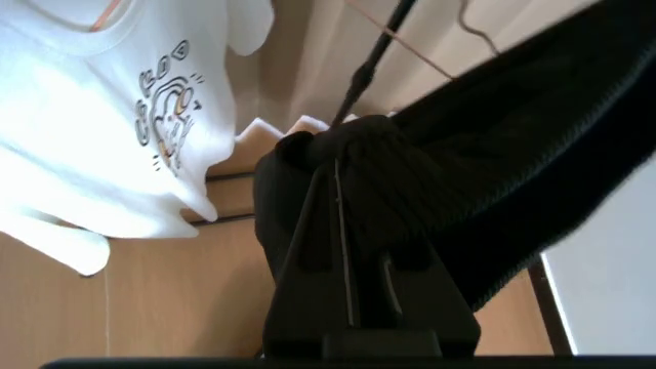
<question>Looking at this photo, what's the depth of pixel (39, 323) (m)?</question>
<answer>1.018 m</answer>
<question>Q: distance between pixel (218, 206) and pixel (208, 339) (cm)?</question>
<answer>45.3 cm</answer>
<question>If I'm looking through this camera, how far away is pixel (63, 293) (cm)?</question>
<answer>105.4 cm</answer>
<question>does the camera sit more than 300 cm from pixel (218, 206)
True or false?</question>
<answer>false</answer>
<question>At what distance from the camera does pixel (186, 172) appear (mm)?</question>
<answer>657 mm</answer>
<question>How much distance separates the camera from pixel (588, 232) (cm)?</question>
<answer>118.6 cm</answer>
